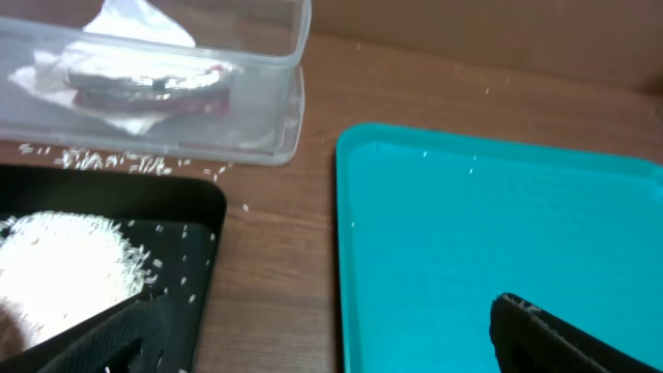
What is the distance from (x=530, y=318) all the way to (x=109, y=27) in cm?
46.2

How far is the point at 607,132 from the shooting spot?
1.547 feet

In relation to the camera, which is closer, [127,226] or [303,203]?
[127,226]

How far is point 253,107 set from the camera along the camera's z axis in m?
0.280

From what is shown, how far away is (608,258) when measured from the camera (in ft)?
0.988

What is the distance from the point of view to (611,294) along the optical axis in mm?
275

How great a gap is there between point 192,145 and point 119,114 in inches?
2.43

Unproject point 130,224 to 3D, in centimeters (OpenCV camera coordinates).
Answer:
(-14.8, 2.6, 24.4)

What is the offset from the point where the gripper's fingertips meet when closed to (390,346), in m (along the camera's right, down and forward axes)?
(0.038, 0.069, 0.123)

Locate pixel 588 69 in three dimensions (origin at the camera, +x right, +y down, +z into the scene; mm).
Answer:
(435, -201, 566)

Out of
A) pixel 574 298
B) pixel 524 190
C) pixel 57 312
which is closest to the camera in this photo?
pixel 57 312

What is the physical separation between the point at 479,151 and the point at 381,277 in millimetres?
204

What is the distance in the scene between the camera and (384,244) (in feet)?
0.896

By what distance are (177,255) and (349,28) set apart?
0.434 m

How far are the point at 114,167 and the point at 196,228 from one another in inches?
3.86

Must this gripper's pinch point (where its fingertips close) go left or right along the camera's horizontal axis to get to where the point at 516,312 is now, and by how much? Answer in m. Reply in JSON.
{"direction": "right", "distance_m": 0.047}

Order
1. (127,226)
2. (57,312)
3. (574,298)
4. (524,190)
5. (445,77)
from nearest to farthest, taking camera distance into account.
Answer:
(57,312)
(127,226)
(574,298)
(524,190)
(445,77)

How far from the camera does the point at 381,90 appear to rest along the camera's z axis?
44.5 centimetres

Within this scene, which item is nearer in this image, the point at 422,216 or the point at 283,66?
the point at 283,66

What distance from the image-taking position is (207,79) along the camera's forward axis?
10.02 inches

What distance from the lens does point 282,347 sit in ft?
0.680

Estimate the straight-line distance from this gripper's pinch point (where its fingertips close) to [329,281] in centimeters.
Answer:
15.3

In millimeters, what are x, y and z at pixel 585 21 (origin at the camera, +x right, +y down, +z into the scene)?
(385, -255, 508)

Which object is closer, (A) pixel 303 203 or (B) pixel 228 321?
(B) pixel 228 321

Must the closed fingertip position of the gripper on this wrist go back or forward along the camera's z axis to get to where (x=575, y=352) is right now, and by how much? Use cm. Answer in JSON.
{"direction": "back", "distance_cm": 3.1}

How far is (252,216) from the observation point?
27.1cm

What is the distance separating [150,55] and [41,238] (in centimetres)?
14.5
